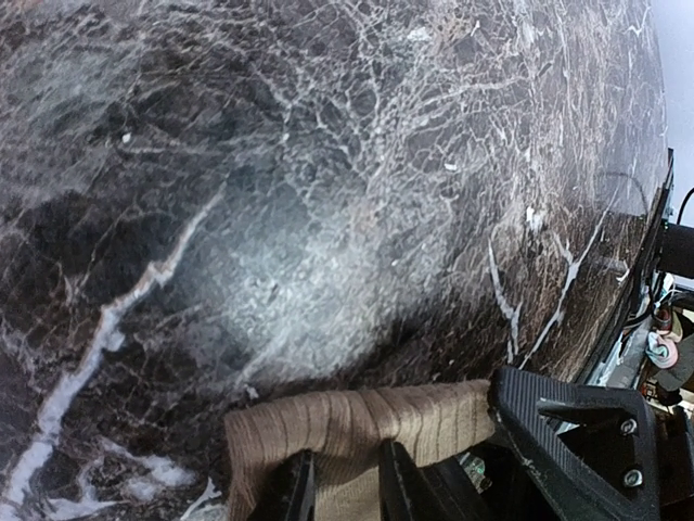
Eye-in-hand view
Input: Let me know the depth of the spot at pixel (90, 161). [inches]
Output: 2.2 in
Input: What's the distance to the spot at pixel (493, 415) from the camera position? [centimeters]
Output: 9.6 cm
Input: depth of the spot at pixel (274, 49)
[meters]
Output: 0.070 m
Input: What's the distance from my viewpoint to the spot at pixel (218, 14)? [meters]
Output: 0.061 m
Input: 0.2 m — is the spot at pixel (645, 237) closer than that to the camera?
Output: no
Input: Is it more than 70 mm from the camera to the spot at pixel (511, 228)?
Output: yes
